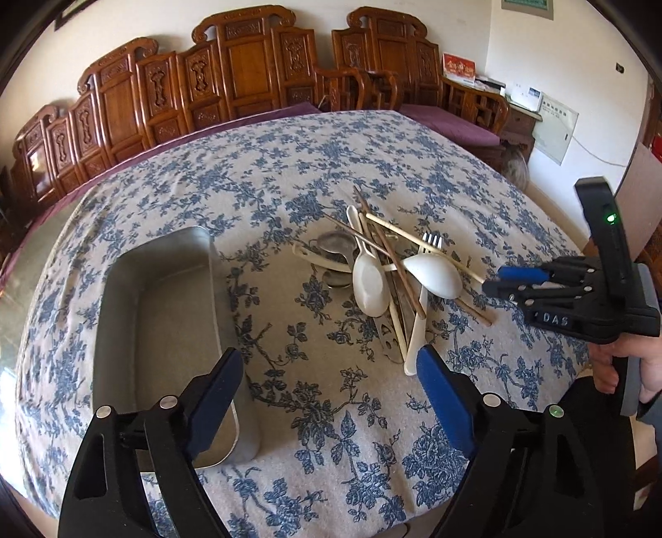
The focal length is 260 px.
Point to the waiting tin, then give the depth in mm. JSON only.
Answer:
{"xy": [161, 315], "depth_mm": 216}

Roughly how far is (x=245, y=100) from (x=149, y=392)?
1.303 meters

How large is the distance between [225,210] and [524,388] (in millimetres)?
406

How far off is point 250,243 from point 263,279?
5.8 centimetres

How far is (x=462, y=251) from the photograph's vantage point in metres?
0.271

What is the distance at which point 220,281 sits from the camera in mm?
210

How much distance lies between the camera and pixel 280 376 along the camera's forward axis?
18.7 centimetres

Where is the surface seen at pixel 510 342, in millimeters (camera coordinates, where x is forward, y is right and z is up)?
(197, 174, -59)

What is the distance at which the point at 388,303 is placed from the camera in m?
0.221

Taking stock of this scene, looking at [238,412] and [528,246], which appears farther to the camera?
[528,246]

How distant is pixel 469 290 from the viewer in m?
0.237

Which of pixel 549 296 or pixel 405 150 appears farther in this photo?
pixel 405 150

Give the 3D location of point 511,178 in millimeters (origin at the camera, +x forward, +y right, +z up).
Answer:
(1303, 1224, 700)

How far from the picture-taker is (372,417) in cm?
16.5

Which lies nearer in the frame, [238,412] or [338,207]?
[238,412]

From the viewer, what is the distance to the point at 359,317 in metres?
0.220

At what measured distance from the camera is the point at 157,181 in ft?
1.326

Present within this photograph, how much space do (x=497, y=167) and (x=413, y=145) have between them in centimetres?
94.4
